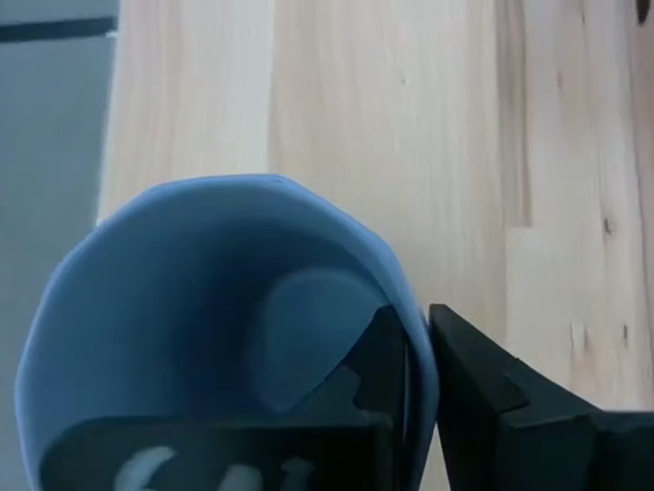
- distance camera the surface at (463, 227)
- 18.5 centimetres.
- distance camera the surface at (71, 240)
- 145.7 centimetres.
- distance camera the surface at (52, 206)
- 149.5 centimetres.
- distance camera the blue-grey mug at (217, 340)
- 14.8 centimetres.
- distance camera the surface at (639, 59)
- 31.5 centimetres.
- distance camera the surface at (318, 117)
- 21.1 centimetres.
- Say the depth of the surface at (367, 405).
- 6.0 centimetres.
